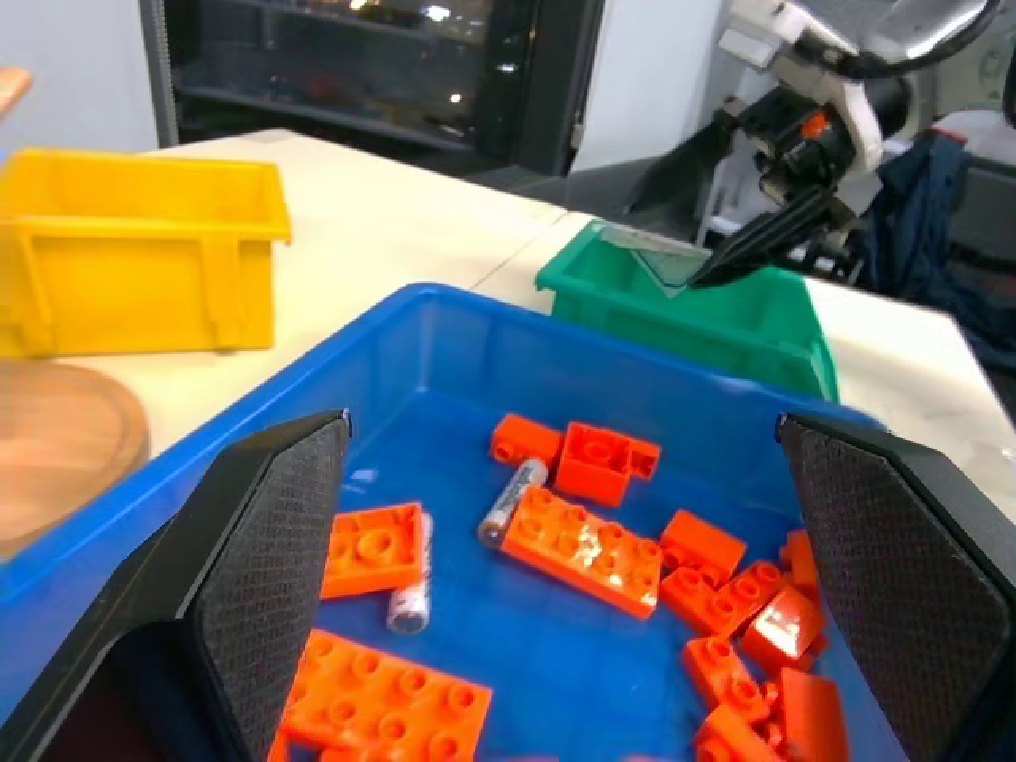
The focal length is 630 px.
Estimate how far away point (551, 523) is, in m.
0.242
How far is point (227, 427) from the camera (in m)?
0.198
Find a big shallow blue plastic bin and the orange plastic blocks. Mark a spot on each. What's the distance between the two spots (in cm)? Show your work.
Big shallow blue plastic bin: pixel (397, 342), depth ≈ 30.0 cm
Orange plastic blocks: pixel (581, 545), depth ≈ 23.7 cm
Offset across the image ≈ 11.5 cm
Depth offset = 30.0 − 23.7 = 6.3 cm
Total distance = √(offset across the image² + depth offset²) = √(11.5² + 6.3²) = 13.1 cm
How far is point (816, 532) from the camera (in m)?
0.089
